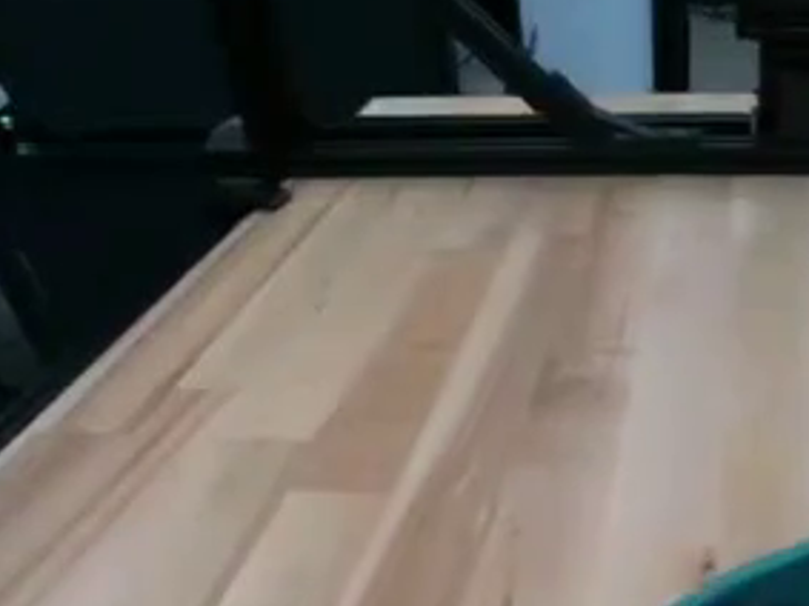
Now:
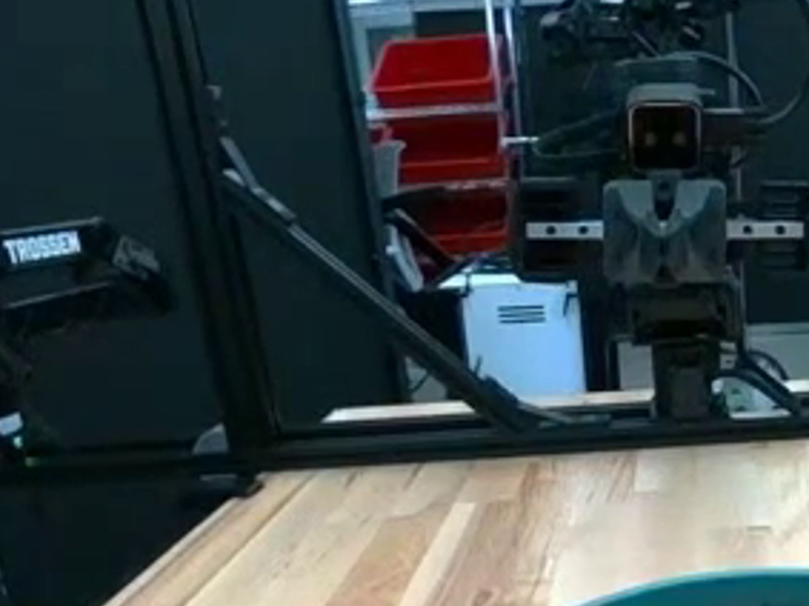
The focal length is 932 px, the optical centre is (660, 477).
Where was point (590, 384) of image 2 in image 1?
[659, 76]
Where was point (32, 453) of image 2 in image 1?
[24, 137]
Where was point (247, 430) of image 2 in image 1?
[268, 124]
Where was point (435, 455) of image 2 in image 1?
[491, 169]
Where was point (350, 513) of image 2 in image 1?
[392, 241]
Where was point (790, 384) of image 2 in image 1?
out of view
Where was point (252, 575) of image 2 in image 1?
[282, 317]
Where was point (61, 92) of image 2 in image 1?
out of view
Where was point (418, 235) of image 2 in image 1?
out of view
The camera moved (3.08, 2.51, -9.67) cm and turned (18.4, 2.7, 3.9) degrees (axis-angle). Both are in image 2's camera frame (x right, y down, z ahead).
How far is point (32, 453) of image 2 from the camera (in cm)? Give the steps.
In image 1: (24, 137)
Lens distortion: too large to triangulate
Estimated depth: about 78.5 cm
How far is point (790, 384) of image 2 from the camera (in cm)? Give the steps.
In image 1: out of view, so can't triangulate
Estimated depth: about 86.5 cm
